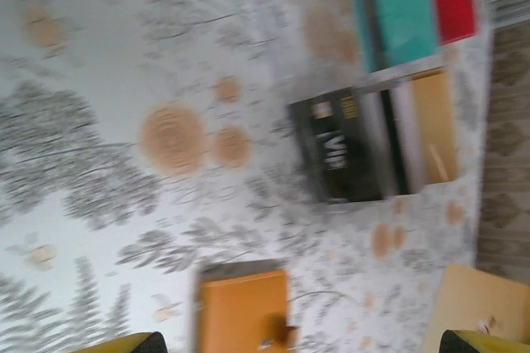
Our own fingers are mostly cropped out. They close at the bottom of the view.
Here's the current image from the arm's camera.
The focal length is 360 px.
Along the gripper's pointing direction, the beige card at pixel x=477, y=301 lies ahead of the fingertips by 5.8 centimetres.
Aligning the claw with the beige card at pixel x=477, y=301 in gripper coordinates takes 7.9 centimetres right and 3.2 centimetres down.
